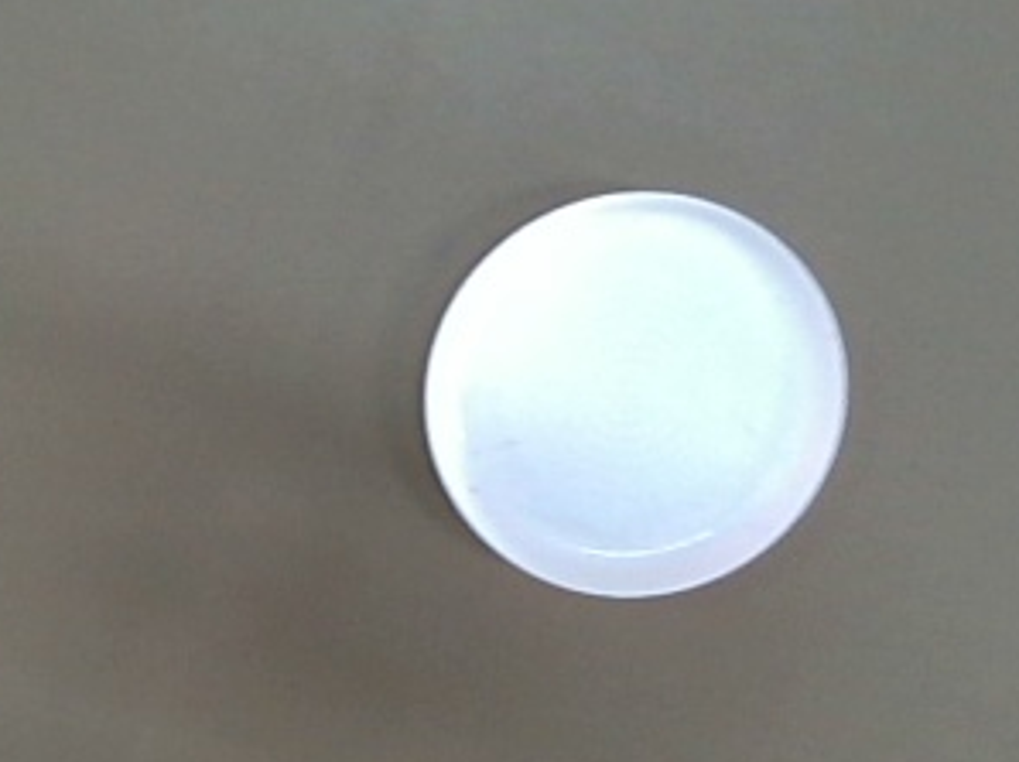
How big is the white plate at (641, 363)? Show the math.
Physical span ≈ 18.9 cm
Edge pixels: (425, 394), (846, 394)
Span in the image = 846 - 425 = 421 px
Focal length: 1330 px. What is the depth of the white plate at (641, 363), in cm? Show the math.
Distance = focal length × physical span / span in the image = 1330 × 18.9 / 421 = 59.7 cm
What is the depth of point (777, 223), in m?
0.59
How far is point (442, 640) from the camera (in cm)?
64.3
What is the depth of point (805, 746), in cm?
64.7
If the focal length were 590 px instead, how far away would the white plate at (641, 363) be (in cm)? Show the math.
Distance = focal length × physical span / span in the image = 590 × 18.9 / 421 = 26.5 cm
